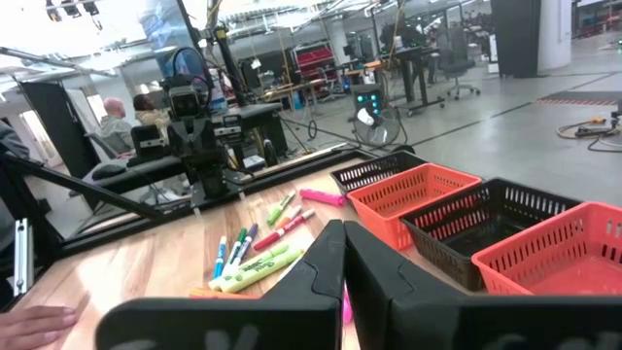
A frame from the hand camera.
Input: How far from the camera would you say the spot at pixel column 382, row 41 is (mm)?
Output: Looks like 4584 millimeters.
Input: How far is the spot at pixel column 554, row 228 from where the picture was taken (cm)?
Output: Somewhere near 29.2 centimeters.
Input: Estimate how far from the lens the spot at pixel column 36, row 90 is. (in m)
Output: The depth is 3.329 meters.
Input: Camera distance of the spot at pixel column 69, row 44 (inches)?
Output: Its depth is about 147.5 inches.
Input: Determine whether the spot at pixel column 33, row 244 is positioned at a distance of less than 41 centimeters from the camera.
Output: No.
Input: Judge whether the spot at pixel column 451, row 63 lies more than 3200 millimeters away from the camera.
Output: Yes.
